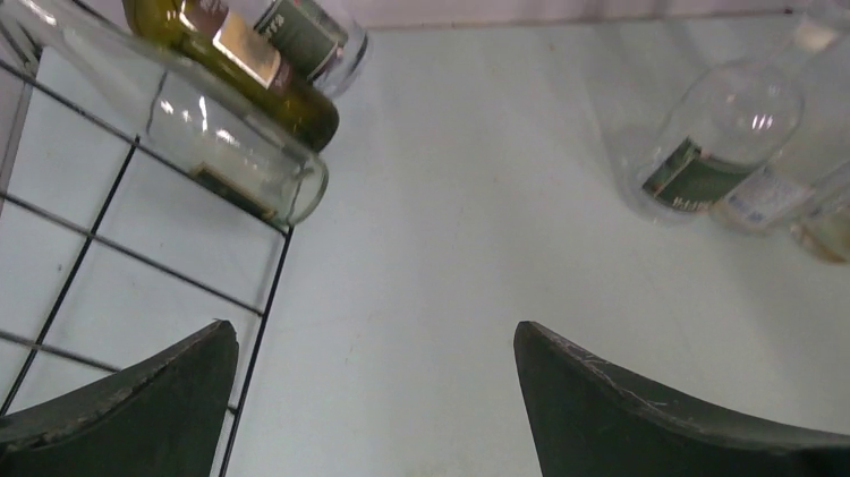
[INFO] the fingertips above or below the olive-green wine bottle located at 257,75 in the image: below
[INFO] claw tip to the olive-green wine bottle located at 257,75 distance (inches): 14.4
